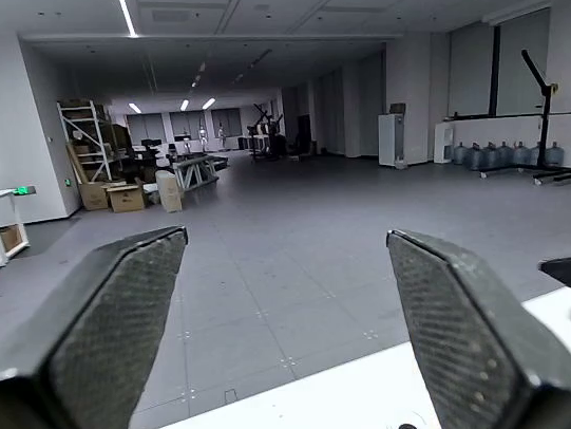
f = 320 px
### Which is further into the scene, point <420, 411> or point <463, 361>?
point <420, 411>

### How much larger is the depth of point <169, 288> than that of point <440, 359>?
around 2.5 centimeters

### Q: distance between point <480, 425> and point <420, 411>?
around 38.6 centimeters

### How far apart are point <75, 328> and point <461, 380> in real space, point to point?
around 7.8 centimeters

